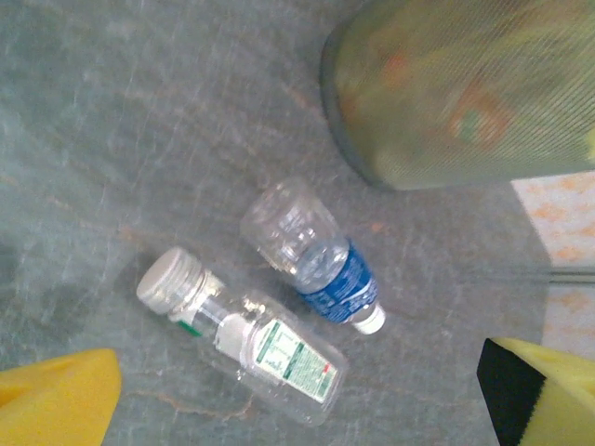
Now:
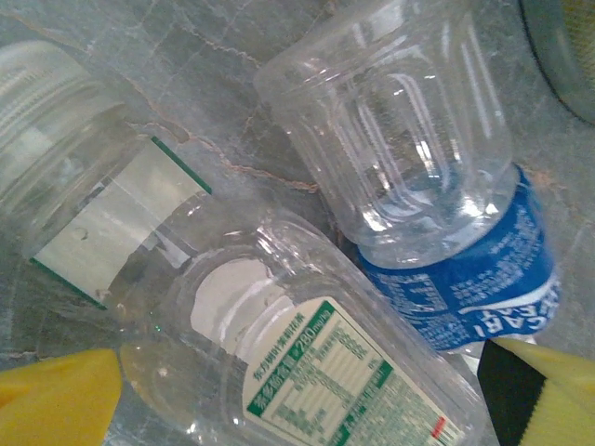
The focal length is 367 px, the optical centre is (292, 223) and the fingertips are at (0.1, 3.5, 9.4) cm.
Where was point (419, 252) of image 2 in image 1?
[319, 283]
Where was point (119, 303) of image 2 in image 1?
[205, 331]
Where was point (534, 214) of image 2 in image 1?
[357, 257]
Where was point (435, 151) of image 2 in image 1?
[313, 245]
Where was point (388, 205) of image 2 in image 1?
[302, 269]
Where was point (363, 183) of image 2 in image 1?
[290, 264]
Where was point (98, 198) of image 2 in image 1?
[195, 295]
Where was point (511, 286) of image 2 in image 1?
[355, 287]
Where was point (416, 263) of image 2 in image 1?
[319, 288]
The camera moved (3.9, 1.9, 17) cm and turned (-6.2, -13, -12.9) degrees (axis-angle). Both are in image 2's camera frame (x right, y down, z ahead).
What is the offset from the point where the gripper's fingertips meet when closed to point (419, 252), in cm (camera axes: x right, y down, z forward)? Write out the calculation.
Match in image 1: (319, 283)
Lens distortion: small, but the shift is too small to rely on once the turn is undone
Depth by eye ~ 10.9 cm
Right of the camera = (x - centre x) * depth / focal length = (419 - 292) * 10.9 / 367 = 3.8 cm
Down from the camera = (y - centre y) * depth / focal length = (252 - 223) * 10.9 / 367 = 0.9 cm
From the fingertips = (right, down, depth) - fingertips = (3.8, 0.9, 10.9) - (0.1, 3.5, 9.4) = (3.7, -2.6, 1.5) cm
Between the fingers? no
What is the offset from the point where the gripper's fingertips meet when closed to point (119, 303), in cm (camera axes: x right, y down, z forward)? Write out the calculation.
Match in image 1: (205, 331)
Lens distortion: small
Without the rotation = (205, 331) rotated by (6.2, 13, 12.9) degrees = (274, 275)
Shift in x = 274 - 119 = 155 px
Pixels from centre = 274 - 292 = -18 px
Depth = (focal length * move right - pixels from centre * move ahead) / shift = (367 * 3.9 - (-18) * 17) / 155 = (1431.3 - (-306)) / 155 = 1737.3 / 155 = 11.2 cm
Right of the camera = (x - centre x) * depth / focal length = (119 - 292) * 11.2 / 367 = -5.3 cm
Down from the camera = (y - centre y) * depth / focal length = (303 - 223) * 11.2 / 367 = 2.4 cm
From the fingertips = (right, down, depth) - fingertips = (-5.3, 2.4, 11.2) - (0.1, 3.5, 9.4) = (-5.4, -1.1, 1.8) cm
Between the fingers? no
